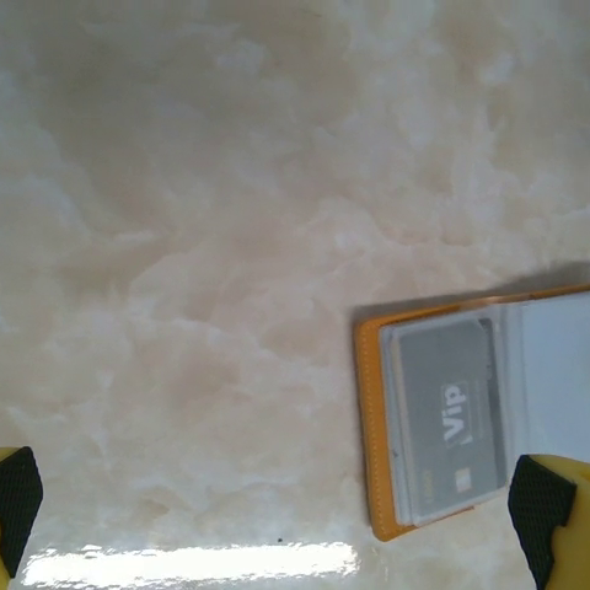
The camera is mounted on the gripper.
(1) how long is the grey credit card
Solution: 8.7 cm
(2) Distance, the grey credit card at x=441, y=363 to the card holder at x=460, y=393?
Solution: 1.9 cm
